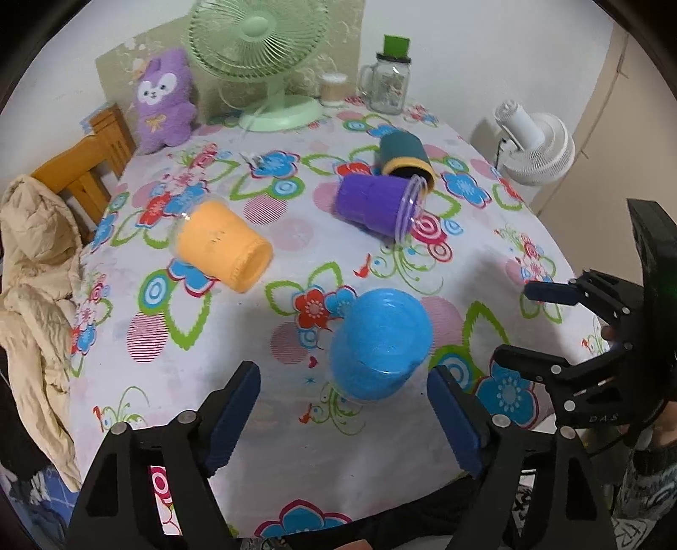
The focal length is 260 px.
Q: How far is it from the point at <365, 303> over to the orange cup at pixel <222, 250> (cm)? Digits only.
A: 13
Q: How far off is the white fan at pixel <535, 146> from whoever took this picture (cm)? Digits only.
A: 51
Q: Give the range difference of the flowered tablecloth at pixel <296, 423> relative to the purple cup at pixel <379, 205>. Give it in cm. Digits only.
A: -4
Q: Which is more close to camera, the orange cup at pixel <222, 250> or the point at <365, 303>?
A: point at <365, 303>
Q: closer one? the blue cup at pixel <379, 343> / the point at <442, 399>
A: point at <442, 399>
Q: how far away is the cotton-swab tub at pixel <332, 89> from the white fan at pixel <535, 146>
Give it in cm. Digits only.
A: 60
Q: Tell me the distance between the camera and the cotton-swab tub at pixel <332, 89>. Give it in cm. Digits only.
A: 43
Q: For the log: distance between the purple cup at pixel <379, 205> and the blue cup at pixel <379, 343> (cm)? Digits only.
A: 15
